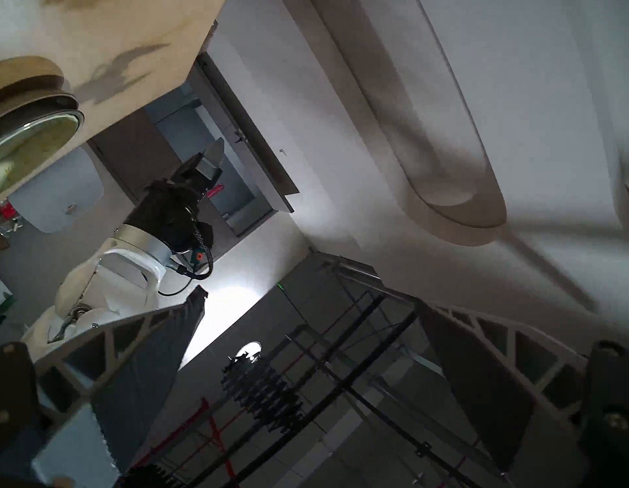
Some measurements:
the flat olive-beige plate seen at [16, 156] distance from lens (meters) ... 0.35
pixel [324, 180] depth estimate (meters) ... 2.75
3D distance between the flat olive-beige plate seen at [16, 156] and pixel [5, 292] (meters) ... 3.85
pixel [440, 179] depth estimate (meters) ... 1.98
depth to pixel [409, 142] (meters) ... 1.95
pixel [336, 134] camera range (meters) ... 2.14
